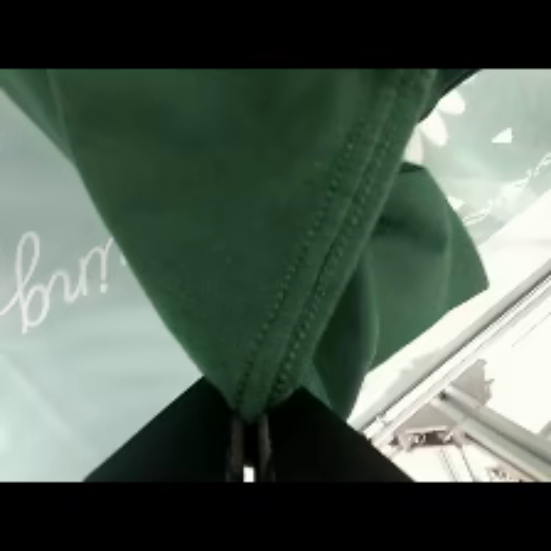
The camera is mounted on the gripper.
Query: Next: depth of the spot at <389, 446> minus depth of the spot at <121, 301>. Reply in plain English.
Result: Looks like 9.8 centimetres.
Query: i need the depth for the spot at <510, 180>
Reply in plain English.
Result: About 36.8 centimetres.
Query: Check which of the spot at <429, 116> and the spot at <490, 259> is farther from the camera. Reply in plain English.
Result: The spot at <490, 259> lies farther out.
